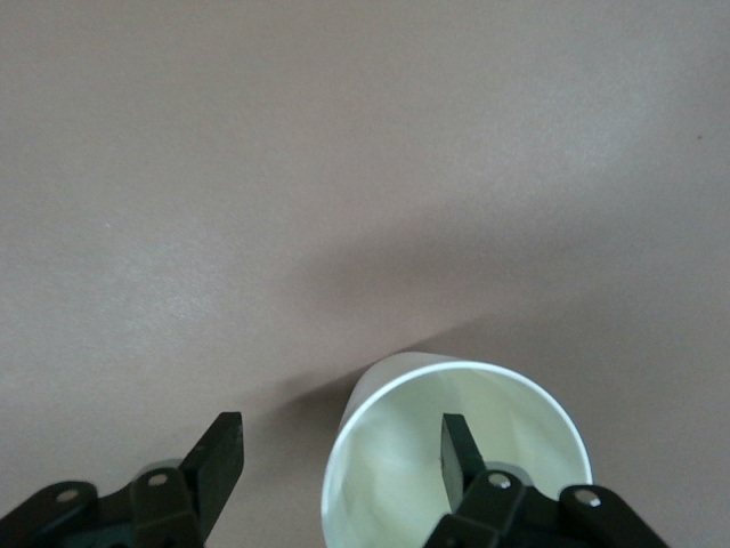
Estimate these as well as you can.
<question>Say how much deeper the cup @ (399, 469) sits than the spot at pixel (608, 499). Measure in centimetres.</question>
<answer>10.2</answer>
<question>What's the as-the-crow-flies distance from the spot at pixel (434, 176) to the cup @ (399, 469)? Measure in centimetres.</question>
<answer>13.7</answer>
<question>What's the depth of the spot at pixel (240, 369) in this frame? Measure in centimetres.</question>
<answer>20.0</answer>
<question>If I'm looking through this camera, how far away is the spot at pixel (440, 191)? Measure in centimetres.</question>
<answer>20.7</answer>
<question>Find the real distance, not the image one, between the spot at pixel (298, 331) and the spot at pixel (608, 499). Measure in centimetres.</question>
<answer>13.6</answer>
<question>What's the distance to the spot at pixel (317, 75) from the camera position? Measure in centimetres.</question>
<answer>20.3</answer>
